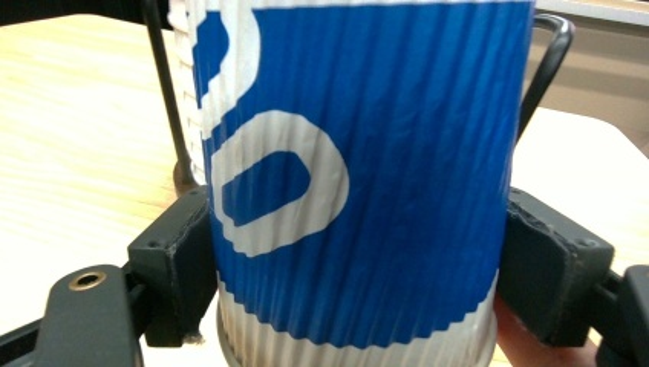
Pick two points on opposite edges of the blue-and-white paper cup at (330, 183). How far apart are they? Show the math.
Actual span ≈ 5.4 cm
Edge pixels: (208, 183), (507, 183)
Apparent span = 507 - 208 = 299 px
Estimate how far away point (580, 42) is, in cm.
123.6
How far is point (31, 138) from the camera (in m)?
0.25
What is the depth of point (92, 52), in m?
0.41
